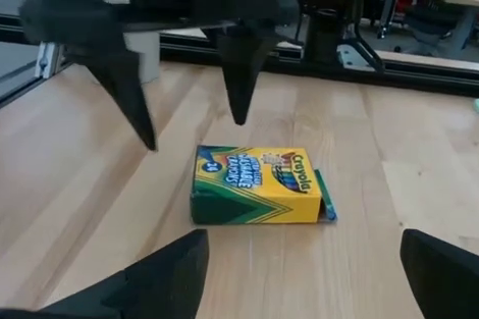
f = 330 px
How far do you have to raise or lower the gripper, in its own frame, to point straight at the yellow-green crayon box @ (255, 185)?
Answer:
down by 3.2 cm
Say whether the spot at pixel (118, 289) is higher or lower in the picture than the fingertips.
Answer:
lower
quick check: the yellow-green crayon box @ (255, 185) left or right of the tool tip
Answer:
left
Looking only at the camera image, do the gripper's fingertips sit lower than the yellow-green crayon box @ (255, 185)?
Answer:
yes
